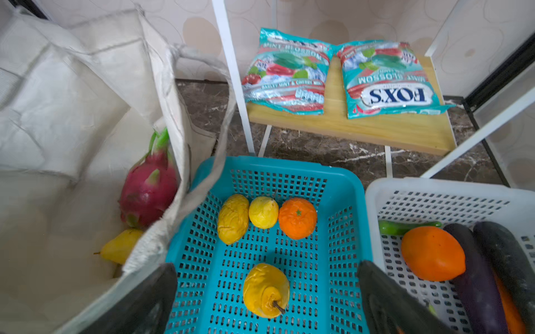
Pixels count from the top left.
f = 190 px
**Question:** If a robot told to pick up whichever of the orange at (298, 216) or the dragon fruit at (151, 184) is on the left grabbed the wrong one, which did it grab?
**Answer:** The orange

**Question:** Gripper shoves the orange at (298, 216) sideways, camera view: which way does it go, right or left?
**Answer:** Right

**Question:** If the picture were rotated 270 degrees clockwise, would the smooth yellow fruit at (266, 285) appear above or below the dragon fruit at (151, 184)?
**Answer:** Above

